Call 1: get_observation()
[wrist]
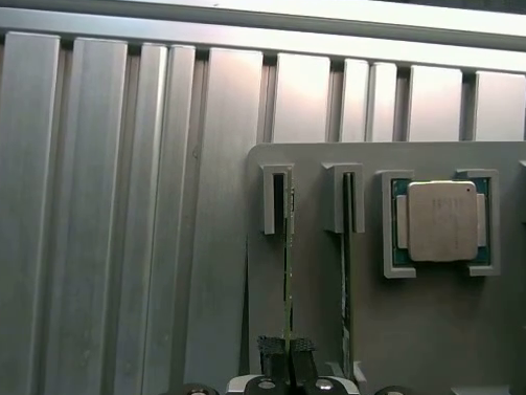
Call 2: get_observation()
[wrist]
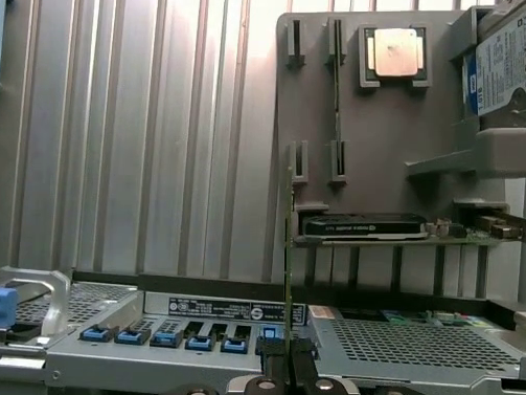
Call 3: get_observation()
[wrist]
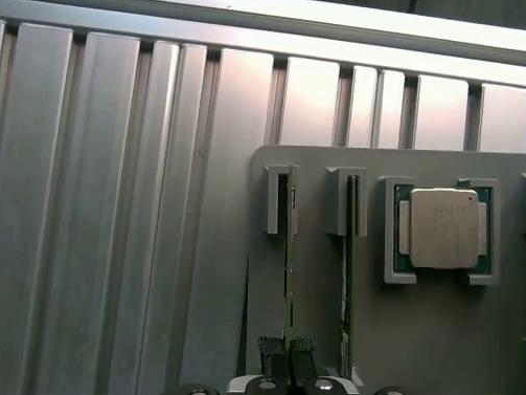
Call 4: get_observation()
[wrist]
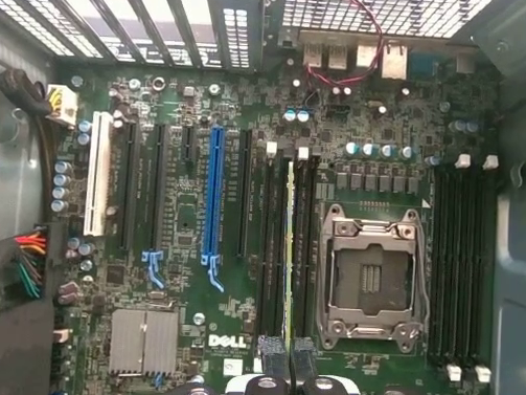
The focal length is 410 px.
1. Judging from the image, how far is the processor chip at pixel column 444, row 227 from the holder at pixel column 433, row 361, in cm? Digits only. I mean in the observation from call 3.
7.7
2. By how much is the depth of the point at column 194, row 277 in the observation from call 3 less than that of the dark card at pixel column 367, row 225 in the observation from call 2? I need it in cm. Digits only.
6.6
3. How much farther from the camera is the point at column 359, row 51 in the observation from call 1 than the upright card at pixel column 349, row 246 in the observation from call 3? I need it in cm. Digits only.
3.2
